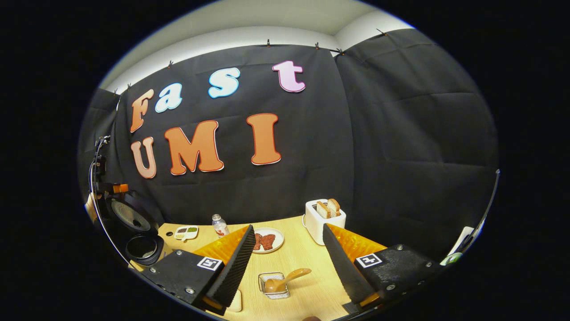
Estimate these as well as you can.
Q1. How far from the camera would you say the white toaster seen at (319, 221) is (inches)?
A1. Close to 18.5 in.

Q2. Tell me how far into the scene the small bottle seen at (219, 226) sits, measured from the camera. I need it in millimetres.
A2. It's about 524 mm away.

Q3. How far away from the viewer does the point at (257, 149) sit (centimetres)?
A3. Its depth is about 76.7 cm.

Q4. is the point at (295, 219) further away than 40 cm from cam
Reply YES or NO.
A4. YES

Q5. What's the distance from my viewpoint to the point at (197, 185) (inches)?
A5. It's roughly 28.5 in from the lens.

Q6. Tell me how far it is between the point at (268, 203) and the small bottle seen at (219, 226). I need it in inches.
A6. Straight line: 14.1 in.

